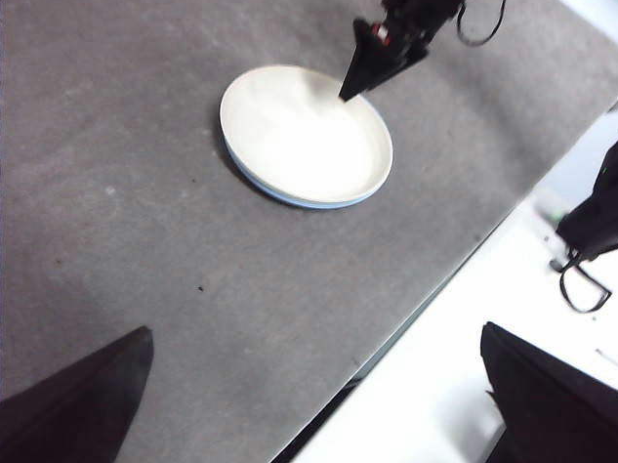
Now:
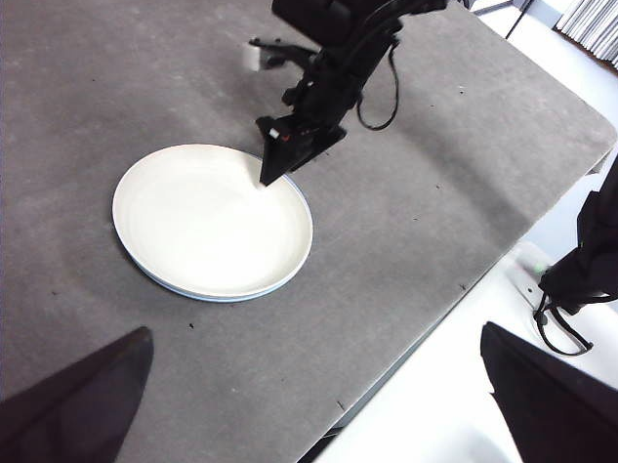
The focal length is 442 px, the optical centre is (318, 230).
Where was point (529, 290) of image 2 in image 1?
[546, 238]
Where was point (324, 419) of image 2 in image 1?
[339, 376]
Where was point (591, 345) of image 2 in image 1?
[609, 293]
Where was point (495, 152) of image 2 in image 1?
[509, 94]
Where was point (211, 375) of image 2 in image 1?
[223, 337]
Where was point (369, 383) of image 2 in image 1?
[383, 338]
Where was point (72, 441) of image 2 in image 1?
on the gripper
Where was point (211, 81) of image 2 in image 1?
[204, 29]
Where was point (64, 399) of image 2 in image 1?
on the gripper
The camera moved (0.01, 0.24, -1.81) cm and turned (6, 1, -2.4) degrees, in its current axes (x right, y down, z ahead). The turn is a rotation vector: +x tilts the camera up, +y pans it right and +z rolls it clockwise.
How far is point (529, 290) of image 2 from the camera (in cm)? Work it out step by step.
Same point in image 1: (546, 238)
Lens distortion: small
With the camera's turn undone = (546, 238) rotated by (-6, -1, 2.4) degrees = (537, 294)
Disparity in x = 537 − 529 = 8 px, too small to triangulate
Depth ≈ 56.3 cm
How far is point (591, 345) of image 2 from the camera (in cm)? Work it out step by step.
Same point in image 1: (609, 293)
Lens distortion: small
With the camera's turn undone = (609, 293) rotated by (-6, -1, 2.4) degrees = (600, 352)
Disparity in x = 600 − 591 = 9 px, too small to triangulate
Depth ≈ 53.2 cm
